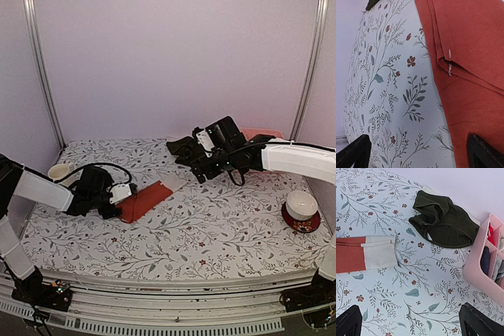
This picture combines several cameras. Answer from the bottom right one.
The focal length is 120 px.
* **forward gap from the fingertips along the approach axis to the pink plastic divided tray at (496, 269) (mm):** 157
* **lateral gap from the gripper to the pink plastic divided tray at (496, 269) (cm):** right: 24.1
